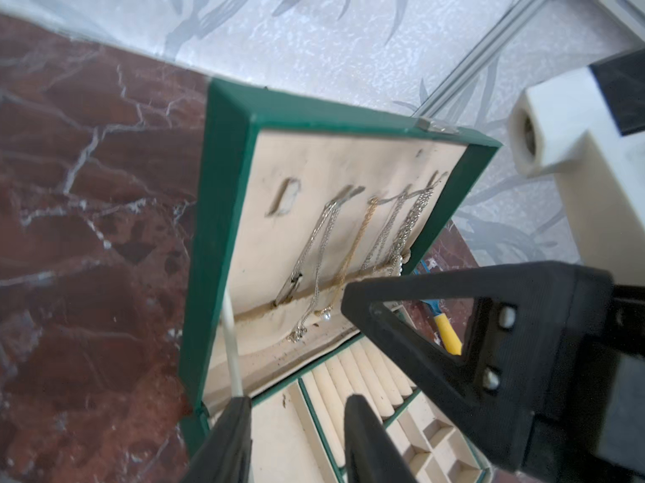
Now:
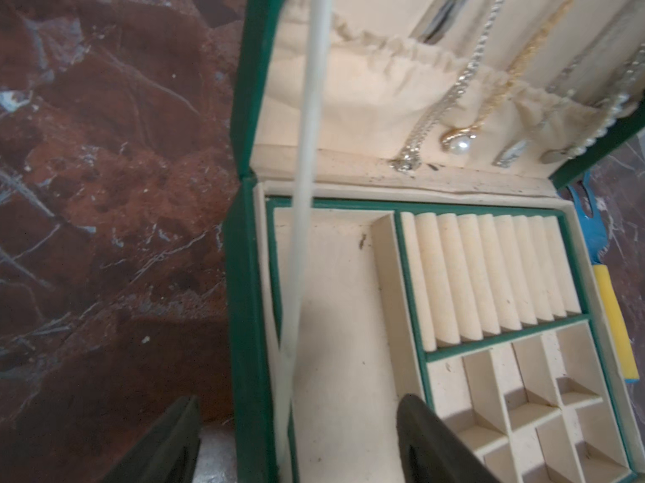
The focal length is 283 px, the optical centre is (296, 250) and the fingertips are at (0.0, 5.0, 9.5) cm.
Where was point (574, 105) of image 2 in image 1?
[378, 271]
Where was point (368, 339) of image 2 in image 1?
[304, 475]
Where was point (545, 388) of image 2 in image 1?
[420, 441]
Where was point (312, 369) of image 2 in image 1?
out of view
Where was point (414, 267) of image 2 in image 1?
[318, 409]
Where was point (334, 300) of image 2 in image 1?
[276, 457]
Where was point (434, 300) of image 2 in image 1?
[337, 424]
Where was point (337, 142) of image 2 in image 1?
[251, 347]
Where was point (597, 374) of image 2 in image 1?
[445, 412]
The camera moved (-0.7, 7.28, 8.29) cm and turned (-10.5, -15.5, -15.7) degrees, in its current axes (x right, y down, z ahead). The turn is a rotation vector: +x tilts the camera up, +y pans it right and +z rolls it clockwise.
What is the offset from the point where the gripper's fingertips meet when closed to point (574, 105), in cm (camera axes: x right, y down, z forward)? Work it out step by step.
In image 1: (378, 271)
Lens distortion: small
Corrected for the turn = (378, 271) rotated by (10.5, 15.5, 15.7) degrees = (466, 254)
Shift in y = 254 - 105 = 149 px
Pixels from centre = 254 - 250 = 4 px
Depth = (focal length × move down - pixels from centre × move ahead) / shift = (283 × 7.28 - 4 × 8.29) / 149 = (2060.24 - 33.16) / 149 = 2027.08 / 149 = 13.6 cm
Right of the camera ≈ 13.4 cm
Down from the camera ≈ -6.6 cm
Offset = (right, down, depth) - fingertips = (13.4, -6.6, 13.6) - (0.0, 5.0, 9.5) = (13.4, -11.6, 4.1) cm
Is that point where the fingertips would close? no
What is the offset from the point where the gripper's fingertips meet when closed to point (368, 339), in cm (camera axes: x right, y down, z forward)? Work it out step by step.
In image 1: (304, 475)
Lens distortion: small, but non-square pixels can throw off triangulation
Depth by eye ≈ 13.2 cm
Right of the camera ≈ 3.3 cm
Down from the camera ≈ 3.9 cm
Offset = (right, down, depth) - fingertips = (3.3, 3.9, 13.2) - (0.0, 5.0, 9.5) = (3.3, -1.1, 3.7) cm
Is that point where the fingertips would close? no
